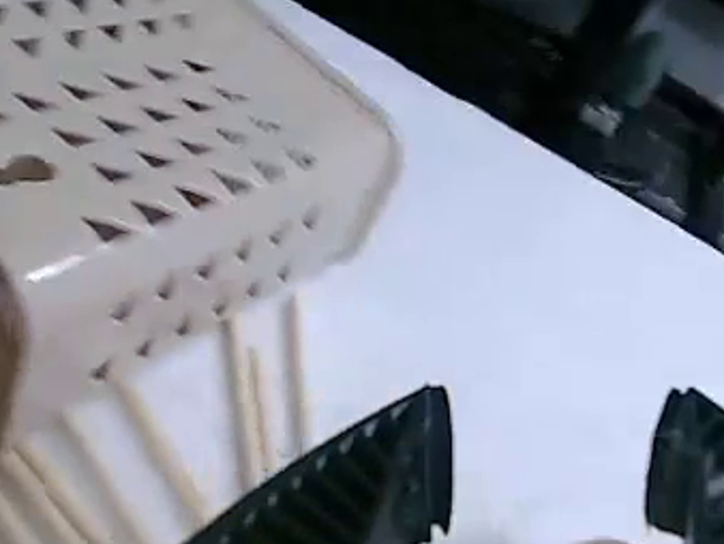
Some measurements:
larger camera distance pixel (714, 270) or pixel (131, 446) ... pixel (714, 270)
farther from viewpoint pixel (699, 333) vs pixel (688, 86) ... pixel (688, 86)
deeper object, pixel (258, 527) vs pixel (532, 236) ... pixel (532, 236)
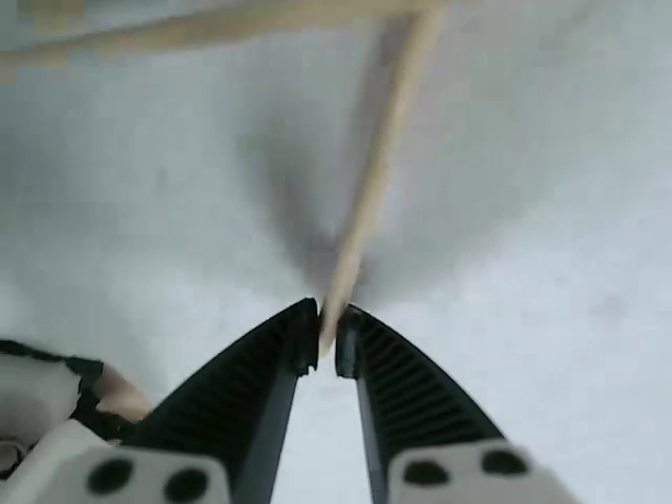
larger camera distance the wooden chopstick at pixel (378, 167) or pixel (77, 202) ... pixel (77, 202)
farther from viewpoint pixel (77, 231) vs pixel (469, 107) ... pixel (77, 231)
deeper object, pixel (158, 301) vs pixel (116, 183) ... pixel (158, 301)
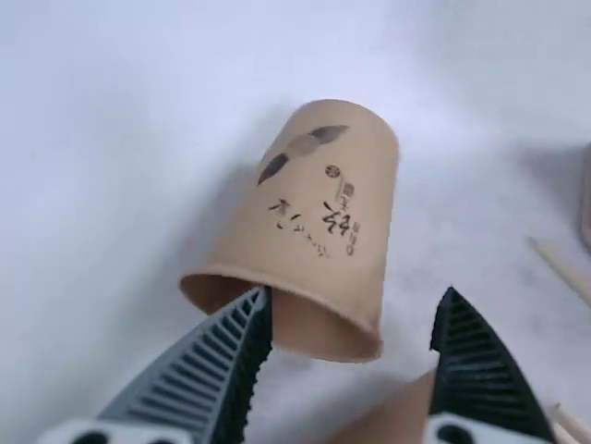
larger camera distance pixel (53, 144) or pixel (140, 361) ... pixel (53, 144)
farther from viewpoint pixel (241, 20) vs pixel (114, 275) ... pixel (241, 20)
